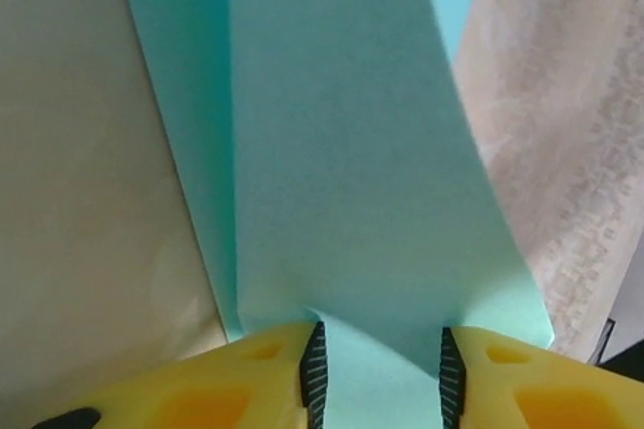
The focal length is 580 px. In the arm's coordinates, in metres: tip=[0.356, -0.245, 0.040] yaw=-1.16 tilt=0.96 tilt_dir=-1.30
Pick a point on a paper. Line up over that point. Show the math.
Paper: at (371, 231)
Going straight down, the gripper lands at: (368, 342)
Gap right in the image ~ 0.003 m
Gap up in the image ~ 0.022 m
Image right, in the arm's axes = (cos(yaw), sin(yaw)) = (cos(-1.16), sin(-1.16)) = (0.399, -0.917)
Image up, in the arm's axes = (-sin(yaw), cos(yaw)) = (0.917, 0.399)
Move = gap right * image right + gap up * image up = 0.003 * (0.399, -0.917) + 0.022 * (0.917, 0.399) = (0.021, 0.006) m
Target = tip + move = (0.356, -0.245) + (0.021, 0.006) = (0.377, -0.239) m
Distance to move = sqrt(0.021**2 + 0.006**2) = 0.022 m
Lined up before moving (within 0.02 m)? 0.022 >= 0.02, so no
